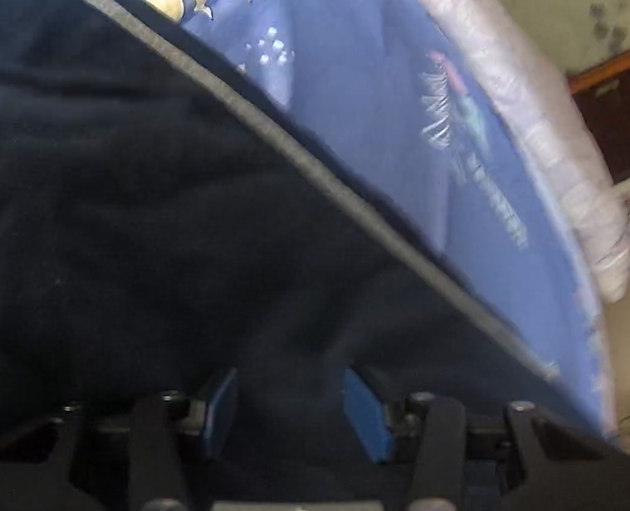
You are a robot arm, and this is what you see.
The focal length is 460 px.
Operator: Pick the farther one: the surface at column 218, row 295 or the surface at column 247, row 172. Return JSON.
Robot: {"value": "surface at column 247, row 172"}
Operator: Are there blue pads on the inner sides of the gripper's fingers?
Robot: Yes, both gripper fingers have blue pads on their inner sides.
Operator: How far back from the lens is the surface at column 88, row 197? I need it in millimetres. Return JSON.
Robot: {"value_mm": 131}
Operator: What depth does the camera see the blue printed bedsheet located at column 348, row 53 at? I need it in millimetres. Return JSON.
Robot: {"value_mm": 356}
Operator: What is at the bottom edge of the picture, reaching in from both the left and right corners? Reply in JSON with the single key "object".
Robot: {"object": "robot gripper"}
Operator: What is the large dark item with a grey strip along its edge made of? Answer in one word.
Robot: Fabric
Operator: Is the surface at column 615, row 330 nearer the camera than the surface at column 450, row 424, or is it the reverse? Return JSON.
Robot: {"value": "surface at column 450, row 424"}
